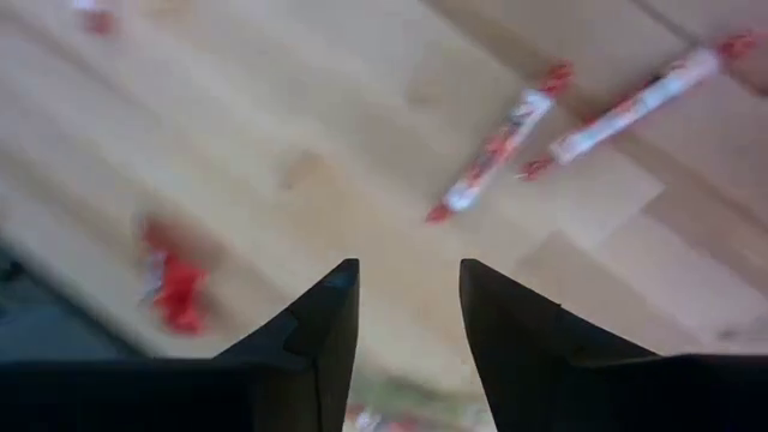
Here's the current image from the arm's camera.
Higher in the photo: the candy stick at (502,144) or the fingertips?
the candy stick at (502,144)

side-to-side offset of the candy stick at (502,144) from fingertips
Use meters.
0.044 meters right

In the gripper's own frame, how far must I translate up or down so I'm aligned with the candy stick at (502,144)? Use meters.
0.023 meters up

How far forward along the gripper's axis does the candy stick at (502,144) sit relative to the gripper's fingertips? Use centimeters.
8.2 centimeters

